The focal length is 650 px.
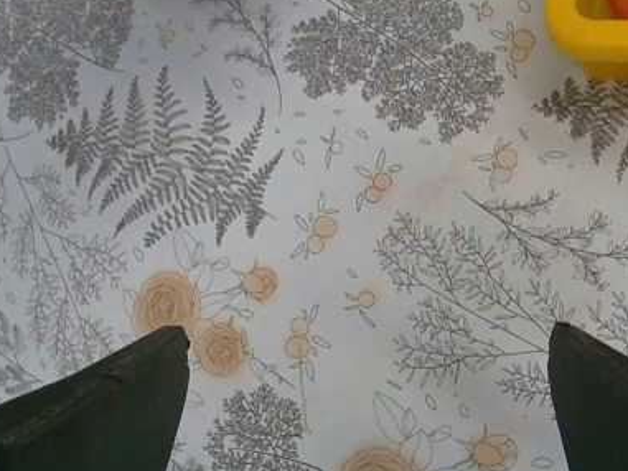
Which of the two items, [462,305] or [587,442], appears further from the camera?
[462,305]

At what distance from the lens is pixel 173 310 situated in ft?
1.15

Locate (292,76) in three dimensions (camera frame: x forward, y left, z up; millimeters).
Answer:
(352, 11, 85)

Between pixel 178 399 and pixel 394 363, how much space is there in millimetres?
169

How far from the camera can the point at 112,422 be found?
10.9cm

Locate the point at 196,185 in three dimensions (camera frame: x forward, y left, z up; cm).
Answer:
(36.1, 6.3, 2.7)

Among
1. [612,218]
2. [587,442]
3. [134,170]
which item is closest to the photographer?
[587,442]

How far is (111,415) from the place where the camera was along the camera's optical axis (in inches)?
4.28

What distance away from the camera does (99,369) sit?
0.12 meters

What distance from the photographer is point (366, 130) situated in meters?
0.33

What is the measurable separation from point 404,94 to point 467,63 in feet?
0.11

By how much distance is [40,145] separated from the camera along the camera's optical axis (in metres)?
0.41

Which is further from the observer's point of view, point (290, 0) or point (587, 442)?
point (290, 0)

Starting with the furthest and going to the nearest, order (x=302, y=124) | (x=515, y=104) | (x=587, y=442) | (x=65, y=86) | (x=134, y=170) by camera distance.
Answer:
(x=65, y=86) → (x=134, y=170) → (x=302, y=124) → (x=515, y=104) → (x=587, y=442)

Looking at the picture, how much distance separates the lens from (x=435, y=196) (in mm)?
308

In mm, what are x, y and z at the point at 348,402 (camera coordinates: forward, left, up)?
(304, -17, -79)

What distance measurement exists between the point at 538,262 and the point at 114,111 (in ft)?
0.84

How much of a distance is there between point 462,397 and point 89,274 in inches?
8.63

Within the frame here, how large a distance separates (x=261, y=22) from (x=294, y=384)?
0.20 meters

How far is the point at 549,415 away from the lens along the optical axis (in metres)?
0.27

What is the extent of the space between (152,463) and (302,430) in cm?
19.0

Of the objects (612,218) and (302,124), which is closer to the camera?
(612,218)

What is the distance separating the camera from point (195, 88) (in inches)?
14.74
